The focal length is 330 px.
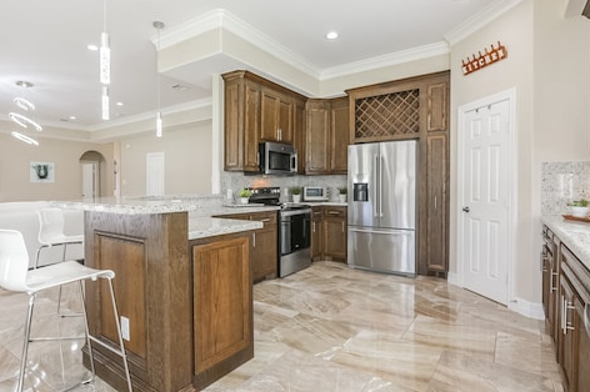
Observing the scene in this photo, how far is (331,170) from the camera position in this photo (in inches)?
211

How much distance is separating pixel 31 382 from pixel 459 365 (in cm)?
273

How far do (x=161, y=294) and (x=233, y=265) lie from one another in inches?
21.2

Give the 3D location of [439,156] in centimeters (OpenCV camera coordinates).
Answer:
(182, -50, 421)

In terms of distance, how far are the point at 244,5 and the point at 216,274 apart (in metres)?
2.70

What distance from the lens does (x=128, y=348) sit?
6.19 feet

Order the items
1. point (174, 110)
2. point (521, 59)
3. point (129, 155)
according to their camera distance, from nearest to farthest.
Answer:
point (521, 59) → point (174, 110) → point (129, 155)

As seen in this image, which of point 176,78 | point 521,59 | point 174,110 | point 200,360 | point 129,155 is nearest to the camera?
point 200,360

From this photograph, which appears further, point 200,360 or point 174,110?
point 174,110

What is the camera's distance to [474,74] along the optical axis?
12.0 feet

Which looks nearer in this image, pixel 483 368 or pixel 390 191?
pixel 483 368

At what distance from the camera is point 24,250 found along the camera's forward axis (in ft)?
4.81

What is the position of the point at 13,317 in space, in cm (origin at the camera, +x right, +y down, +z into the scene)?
(-263, 113, 297)

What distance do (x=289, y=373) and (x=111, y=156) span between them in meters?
9.52

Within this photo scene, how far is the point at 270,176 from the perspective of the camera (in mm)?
5251

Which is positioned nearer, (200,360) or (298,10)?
(200,360)

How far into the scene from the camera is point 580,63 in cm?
281

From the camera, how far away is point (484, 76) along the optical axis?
3.51 m

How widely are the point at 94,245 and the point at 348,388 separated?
1.80m

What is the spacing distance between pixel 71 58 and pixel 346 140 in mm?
4206

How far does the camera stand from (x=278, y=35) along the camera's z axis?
392 cm

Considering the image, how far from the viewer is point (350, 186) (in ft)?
15.3

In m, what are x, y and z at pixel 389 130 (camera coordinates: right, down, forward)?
(1.35, -0.95, 4.75)
